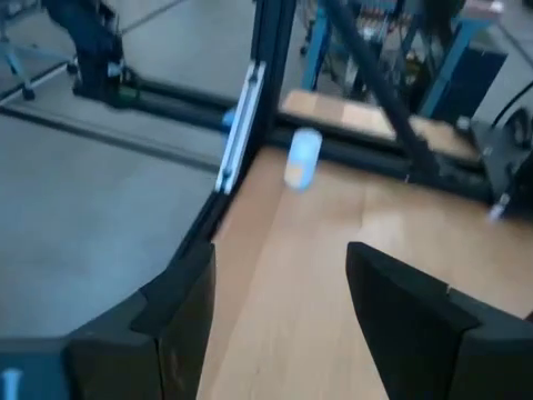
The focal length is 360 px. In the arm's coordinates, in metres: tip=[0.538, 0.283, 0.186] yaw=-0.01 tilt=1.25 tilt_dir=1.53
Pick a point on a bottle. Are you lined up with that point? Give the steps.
Bottle: pixel (305, 145)
Where the gripper would land, going straight down: below the picture
Offset right in the picture: about 0.054 m
Offset up in the picture: about 0.273 m
Picture right, in the arm's axes = (cos(yaw), sin(yaw)) = (cos(-0.01), sin(-0.01)) = (1.000, -0.010)
Picture up, in the arm's axes = (-sin(yaw), cos(yaw)) = (0.010, 1.000)
Move = offset right * picture right + offset up * picture up = 0.054 * (1.000, -0.010) + 0.273 * (0.010, 1.000) = (0.057, 0.272) m
Target = tip + move = (0.538, 0.283) + (0.057, 0.272) = (0.595, 0.555) m
Distance to move = sqrt(0.057^2 + 0.272^2) = 0.278 m
Lined up (within 0.02 m)? 0.278 >= 0.02, so no
